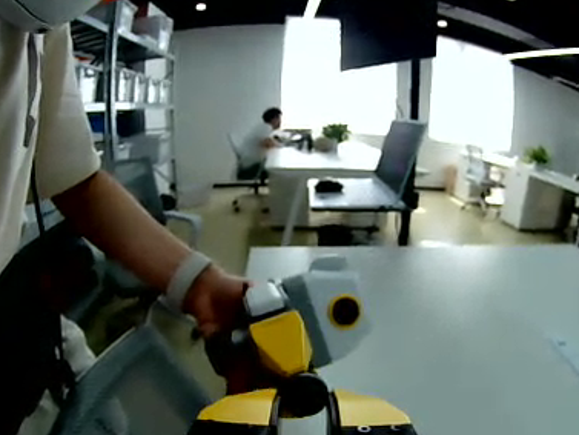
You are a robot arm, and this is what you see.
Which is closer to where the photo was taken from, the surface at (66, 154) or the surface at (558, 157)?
The surface at (66, 154).

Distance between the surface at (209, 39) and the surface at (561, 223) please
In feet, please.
Roughly 18.1 feet.

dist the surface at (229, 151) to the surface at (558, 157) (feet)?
Roughly 18.6 feet.

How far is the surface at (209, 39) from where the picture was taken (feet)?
Roughly 13.1 feet.

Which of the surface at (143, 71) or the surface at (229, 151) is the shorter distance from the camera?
The surface at (143, 71).

